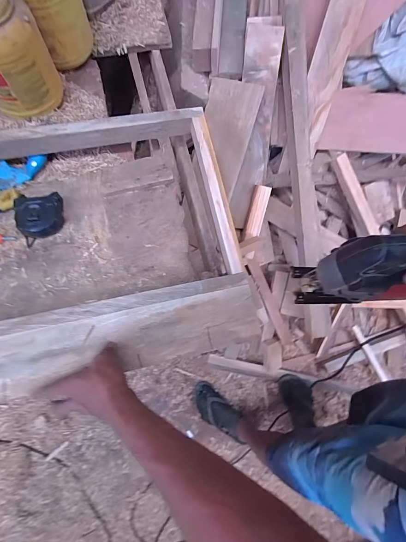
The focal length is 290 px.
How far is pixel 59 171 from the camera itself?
25.15 inches

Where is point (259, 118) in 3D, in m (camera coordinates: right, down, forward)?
(0.180, -0.485, 0.911)

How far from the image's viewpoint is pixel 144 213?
0.605 meters

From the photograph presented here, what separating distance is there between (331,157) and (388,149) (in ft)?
0.716

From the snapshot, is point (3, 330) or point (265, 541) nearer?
point (265, 541)

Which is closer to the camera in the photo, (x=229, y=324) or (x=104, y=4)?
(x=229, y=324)

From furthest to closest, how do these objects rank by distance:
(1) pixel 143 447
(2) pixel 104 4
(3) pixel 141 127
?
(2) pixel 104 4 → (3) pixel 141 127 → (1) pixel 143 447

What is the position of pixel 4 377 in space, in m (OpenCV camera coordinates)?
(-0.319, 0.171, 0.461)

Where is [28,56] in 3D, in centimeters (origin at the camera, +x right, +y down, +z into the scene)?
(-32.6, -40.2, 53.7)

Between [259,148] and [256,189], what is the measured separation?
0.130 m

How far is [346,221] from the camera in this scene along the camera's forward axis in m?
1.079

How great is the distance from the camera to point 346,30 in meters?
0.916

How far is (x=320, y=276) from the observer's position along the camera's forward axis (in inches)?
17.13

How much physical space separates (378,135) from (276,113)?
38.2 cm

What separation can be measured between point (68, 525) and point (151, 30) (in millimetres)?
1624

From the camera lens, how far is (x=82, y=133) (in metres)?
0.577

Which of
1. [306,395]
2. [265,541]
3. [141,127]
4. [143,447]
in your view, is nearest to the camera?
[265,541]

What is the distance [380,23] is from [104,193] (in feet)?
3.607

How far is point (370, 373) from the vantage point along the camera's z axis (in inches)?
44.82

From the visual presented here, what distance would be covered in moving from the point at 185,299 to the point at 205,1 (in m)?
0.924

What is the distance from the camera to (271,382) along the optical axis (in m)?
1.156

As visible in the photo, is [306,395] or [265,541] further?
[306,395]

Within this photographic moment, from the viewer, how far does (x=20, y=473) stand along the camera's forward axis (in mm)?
1073
